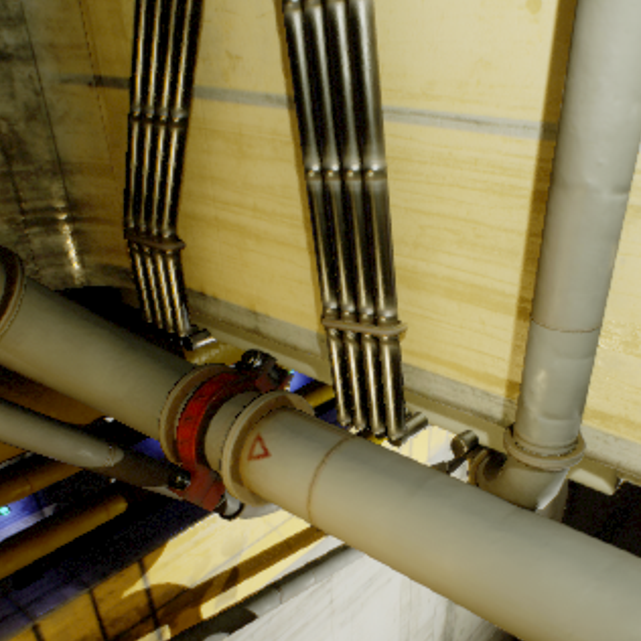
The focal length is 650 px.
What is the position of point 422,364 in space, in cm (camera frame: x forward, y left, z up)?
(301, -48, -21)

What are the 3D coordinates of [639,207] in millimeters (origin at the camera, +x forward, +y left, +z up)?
(2171, -1069, 365)

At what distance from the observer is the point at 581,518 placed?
55.1 feet

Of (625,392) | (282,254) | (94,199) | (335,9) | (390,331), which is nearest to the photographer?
(625,392)

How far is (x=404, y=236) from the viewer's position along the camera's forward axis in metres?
2.89

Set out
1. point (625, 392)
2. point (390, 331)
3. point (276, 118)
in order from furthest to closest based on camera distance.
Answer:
point (276, 118)
point (390, 331)
point (625, 392)

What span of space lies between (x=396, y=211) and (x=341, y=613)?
6.99m

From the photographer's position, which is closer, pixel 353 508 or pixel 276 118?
pixel 353 508

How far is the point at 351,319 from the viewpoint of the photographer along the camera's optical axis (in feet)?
10.0

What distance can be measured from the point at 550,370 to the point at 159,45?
244 centimetres

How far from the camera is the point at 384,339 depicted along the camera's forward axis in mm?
2928

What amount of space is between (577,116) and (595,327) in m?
0.67

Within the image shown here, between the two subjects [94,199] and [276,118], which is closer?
[276,118]

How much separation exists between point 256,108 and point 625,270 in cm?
186

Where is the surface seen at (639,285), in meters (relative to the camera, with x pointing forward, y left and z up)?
(2.22, -1.12, 0.12)

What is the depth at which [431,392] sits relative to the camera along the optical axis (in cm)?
302

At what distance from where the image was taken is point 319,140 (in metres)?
2.93

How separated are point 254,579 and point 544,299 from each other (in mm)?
5568

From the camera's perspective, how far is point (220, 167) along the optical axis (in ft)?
11.8

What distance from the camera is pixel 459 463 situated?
987cm

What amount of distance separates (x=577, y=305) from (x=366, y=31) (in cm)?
126

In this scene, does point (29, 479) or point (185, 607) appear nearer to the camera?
point (29, 479)

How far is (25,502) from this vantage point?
517 centimetres
